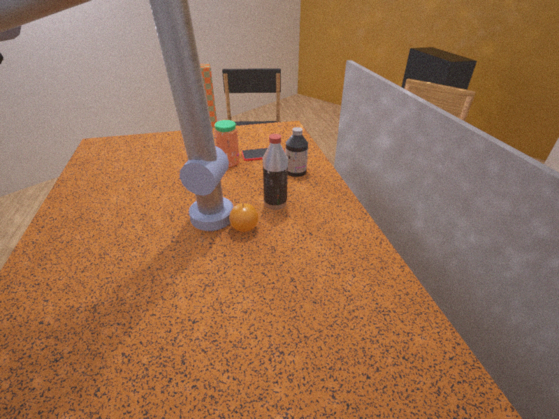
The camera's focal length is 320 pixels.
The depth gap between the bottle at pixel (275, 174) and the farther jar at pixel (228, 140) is 18.9 centimeters.
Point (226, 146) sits 99.5 centimeters from the camera.
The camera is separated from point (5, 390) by 48.9 centimeters.
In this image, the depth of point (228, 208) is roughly 80.7 centimeters.
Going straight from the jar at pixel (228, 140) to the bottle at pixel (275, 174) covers 27.1 centimeters.
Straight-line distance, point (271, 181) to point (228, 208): 12.8 centimeters.
